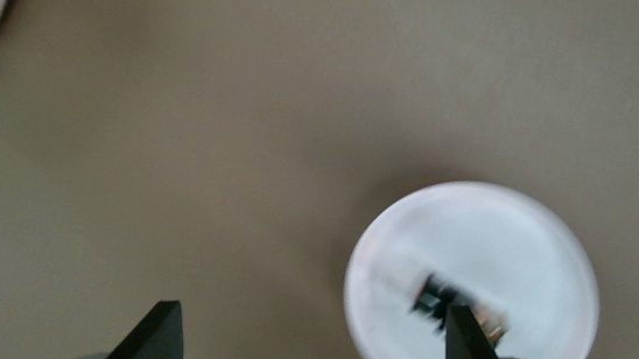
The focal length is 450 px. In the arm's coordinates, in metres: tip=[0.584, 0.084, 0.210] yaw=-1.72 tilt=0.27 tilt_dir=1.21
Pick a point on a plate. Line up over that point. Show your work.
Plate: at (520, 243)
Spot straight below the gripper: (397, 212)
Error right in the image ≈ 0.092 m
Error up in the image ≈ -0.023 m
Image right, in the arm's axes = (cos(yaw), sin(yaw)) = (cos(-1.72), sin(-1.72)) = (-0.149, -0.989)
Image up, in the arm's axes = (-sin(yaw), cos(yaw)) = (0.989, -0.149)
Move = error right × image right + error up × image up = 0.092 × (-0.149, -0.989) + (-0.023) × (0.989, -0.149) = (-0.036, -0.088) m
New position = tip + move = (0.584, 0.084) + (-0.036, -0.088) = (0.548, -0.004) m
Distance to move = √((-0.036)² + (-0.088)²) = 0.095 m
Already lined up (within 0.02 m)? 0.095 ≥ 0.02, so no
